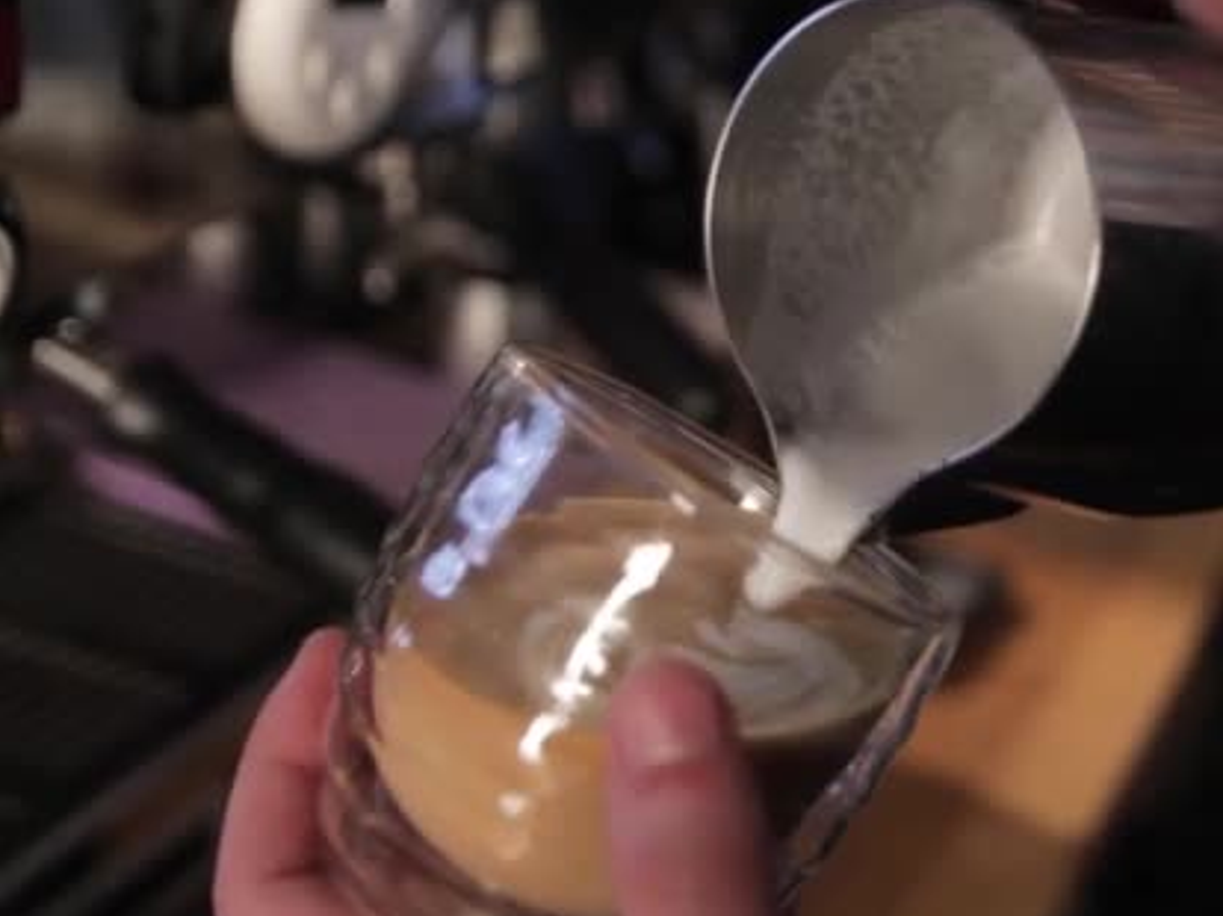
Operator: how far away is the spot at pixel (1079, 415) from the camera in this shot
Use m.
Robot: Somewhere near 0.425 m.
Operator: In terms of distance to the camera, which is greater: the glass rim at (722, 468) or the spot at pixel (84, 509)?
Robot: The spot at pixel (84, 509) is further.
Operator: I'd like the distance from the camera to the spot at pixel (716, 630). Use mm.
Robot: Approximately 414 mm.
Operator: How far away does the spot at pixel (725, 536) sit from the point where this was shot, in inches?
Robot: I'd estimate 16.6 in.
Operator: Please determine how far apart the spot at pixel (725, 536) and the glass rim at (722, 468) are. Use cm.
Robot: roughly 3.3 cm
